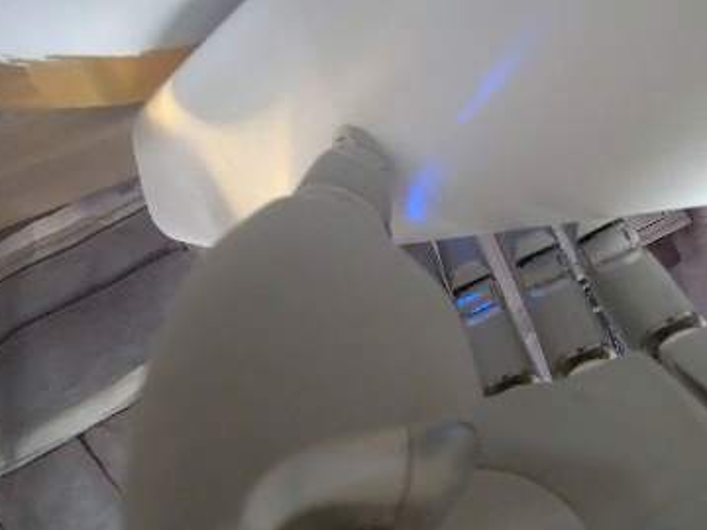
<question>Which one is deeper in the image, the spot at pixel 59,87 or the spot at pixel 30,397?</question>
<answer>the spot at pixel 30,397</answer>
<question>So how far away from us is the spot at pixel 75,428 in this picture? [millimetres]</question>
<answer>566 millimeters</answer>
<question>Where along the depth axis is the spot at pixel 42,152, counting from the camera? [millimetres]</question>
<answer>327 millimeters</answer>
